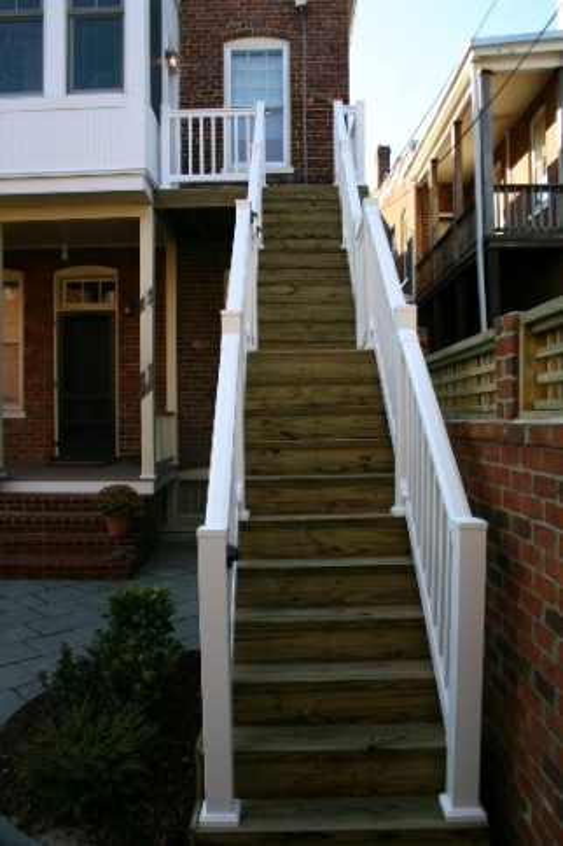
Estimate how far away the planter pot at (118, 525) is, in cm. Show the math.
Endpoints: (104, 520), (132, 520)
Real size ≈ 26.2 cm
Size in the image = 132 − 104 = 28 px
Focal length ≈ 670 px
Depth = focal length × real size / size in the image = 670 × 26.2 / 28 = 626.9 cm
